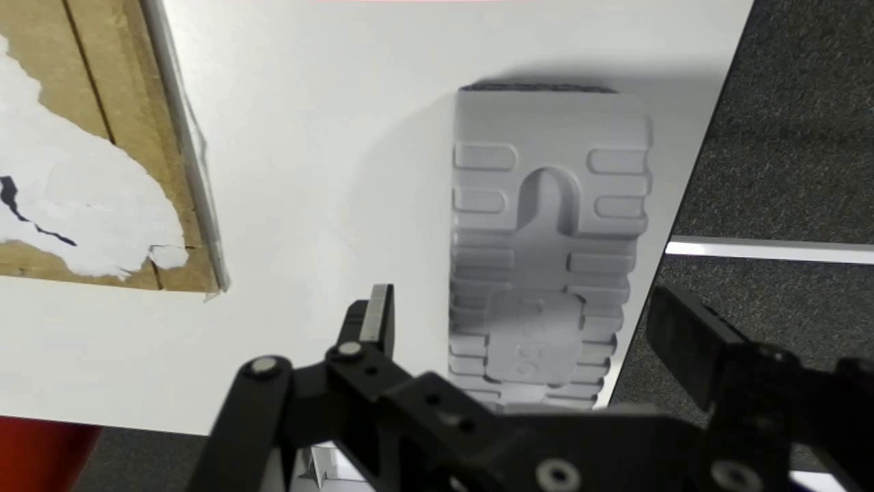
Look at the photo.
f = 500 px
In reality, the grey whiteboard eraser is 5.2 centimetres wide.
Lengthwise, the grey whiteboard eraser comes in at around 10.7 centimetres.
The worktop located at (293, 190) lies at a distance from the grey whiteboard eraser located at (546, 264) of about 10.9 centimetres.
